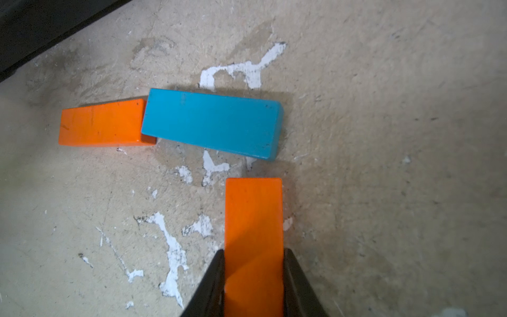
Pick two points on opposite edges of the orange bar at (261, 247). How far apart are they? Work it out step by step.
True span ≈ 2.8 cm
Edge pixels: (224, 247), (283, 247)
Apparent span = 283 − 224 = 59 px
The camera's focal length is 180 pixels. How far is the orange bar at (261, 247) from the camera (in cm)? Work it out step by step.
Distance = focal length × true span / apparent span = 180 × 2.8 / 59 = 8.5 cm
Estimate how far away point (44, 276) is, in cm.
16.1
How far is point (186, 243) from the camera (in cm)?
11.9
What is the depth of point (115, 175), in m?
0.144
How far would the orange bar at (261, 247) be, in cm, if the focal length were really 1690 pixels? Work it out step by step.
Distance = focal length × true span / apparent span = 1690 × 2.8 / 59 = 80.2 cm
